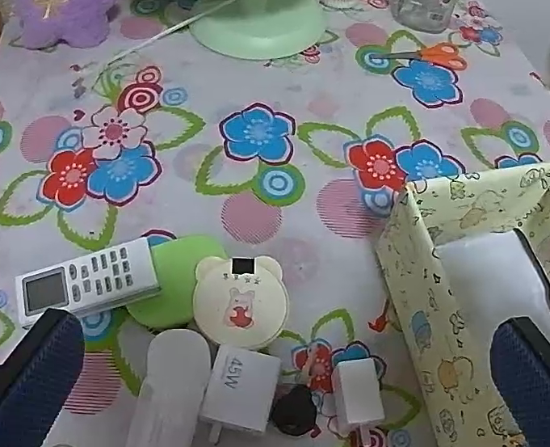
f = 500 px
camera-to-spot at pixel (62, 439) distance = 0.322 m
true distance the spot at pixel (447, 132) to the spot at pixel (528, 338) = 0.449 m
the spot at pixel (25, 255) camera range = 0.404 m
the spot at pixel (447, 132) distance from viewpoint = 0.510 m
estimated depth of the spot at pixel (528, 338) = 0.099 m
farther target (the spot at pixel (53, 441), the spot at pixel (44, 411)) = the spot at pixel (53, 441)
